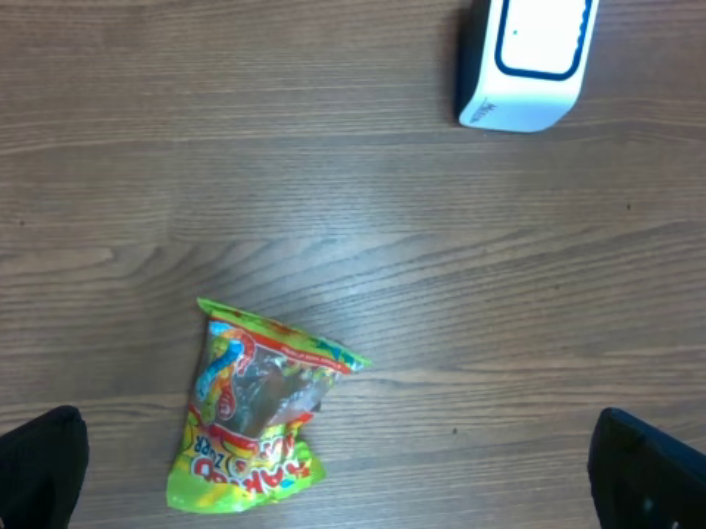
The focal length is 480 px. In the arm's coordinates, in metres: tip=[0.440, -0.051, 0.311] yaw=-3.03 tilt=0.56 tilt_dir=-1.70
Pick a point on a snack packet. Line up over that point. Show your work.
Snack packet: at (272, 368)
Spot straight below the gripper: (276, 337)
Gap right in the image ≈ -0.004 m
Gap up in the image ≈ -0.023 m
Image right, in the arm's axes = (cos(yaw), sin(yaw)) = (cos(-3.03), sin(-3.03)) = (-0.994, -0.111)
Image up, in the arm's axes = (-sin(yaw), cos(yaw)) = (0.111, -0.994)
Move = gap right × image right + gap up × image up = -0.004 × (-0.994, -0.111) + (-0.023) × (0.111, -0.994) = (0.001, 0.023) m
Goal = tip + move = (0.440, -0.051) + (0.001, 0.023) = (0.441, -0.028) m
Distance to move = √(0.001² + 0.023²) = 0.023 m
Lined up before the move (within 0.02 m)? 0.023 ≥ 0.02, so no
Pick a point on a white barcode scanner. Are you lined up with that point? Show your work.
White barcode scanner: at (524, 36)
Spot straight below the gripper: (276, 337)
Gap right in the image ≈ 0.188 m
Gap up in the image ≈ 0.240 m
Image right, in the arm's axes = (cos(yaw), sin(yaw)) = (cos(-3.03), sin(-3.03)) = (-0.994, -0.111)
Image up, in the arm's axes = (-sin(yaw), cos(yaw)) = (0.111, -0.994)
Move = gap right × image right + gap up × image up = 0.188 × (-0.994, -0.111) + 0.240 × (0.111, -0.994) = (-0.160, -0.259) m
Goal = tip + move = (0.440, -0.051) + (-0.160, -0.259) = (0.280, -0.310) m
Distance to move = √((-0.160)² + (-0.259)²) = 0.304 m
Lined up (within 0.02 m)? 0.304 ≥ 0.02, so no
